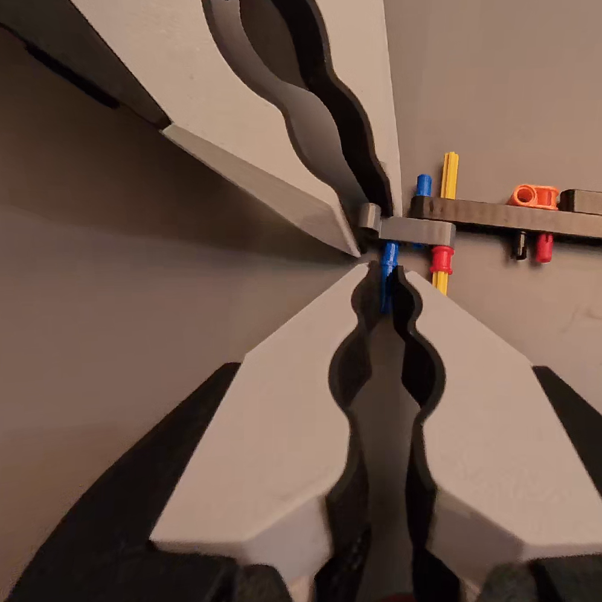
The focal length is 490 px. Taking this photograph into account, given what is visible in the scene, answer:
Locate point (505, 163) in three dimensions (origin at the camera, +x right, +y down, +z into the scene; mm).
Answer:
(71, -47, 157)

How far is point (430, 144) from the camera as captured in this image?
0.164 meters

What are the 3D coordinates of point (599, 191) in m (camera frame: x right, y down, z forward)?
(0.101, -0.037, 0.149)

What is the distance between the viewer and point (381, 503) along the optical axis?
0.137 metres

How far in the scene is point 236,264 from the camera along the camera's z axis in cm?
16.3

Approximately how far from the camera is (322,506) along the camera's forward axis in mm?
68

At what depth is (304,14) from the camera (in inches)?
4.84

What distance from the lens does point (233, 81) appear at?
116 mm

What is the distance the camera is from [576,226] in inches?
5.52

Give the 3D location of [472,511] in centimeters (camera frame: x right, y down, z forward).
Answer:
(2.4, 2.9, 6.3)

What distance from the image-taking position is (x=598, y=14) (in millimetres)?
166

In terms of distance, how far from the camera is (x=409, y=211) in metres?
0.156
